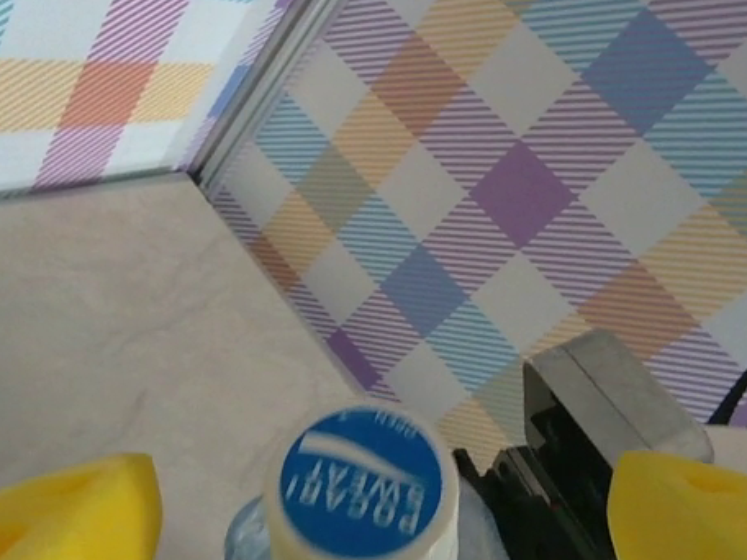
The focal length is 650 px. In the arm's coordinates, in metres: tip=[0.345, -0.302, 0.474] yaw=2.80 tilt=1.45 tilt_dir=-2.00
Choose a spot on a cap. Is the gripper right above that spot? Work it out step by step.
Cap: at (364, 495)
Going straight down, the gripper lands at: (344, 520)
Offset right in the image ≈ 0.003 m
Offset up in the image ≈ 0.004 m
Image right, in the arm's axes = (cos(yaw), sin(yaw)) = (cos(2.80), sin(2.80)) = (-0.942, 0.335)
Image up, in the arm's axes = (-sin(yaw), cos(yaw)) = (-0.335, -0.942)
Move = offset right × image right + offset up × image up = 0.003 × (-0.942, 0.335) + 0.004 × (-0.335, -0.942) = (-0.004, -0.003) m
Target = tip + move = (0.345, -0.302) + (-0.004, -0.003) = (0.341, -0.305) m
Length of the move = √((-0.004)² + (-0.003)²) = 0.005 m
Lined up (within 0.02 m)? 0.005 < 0.02, so yes
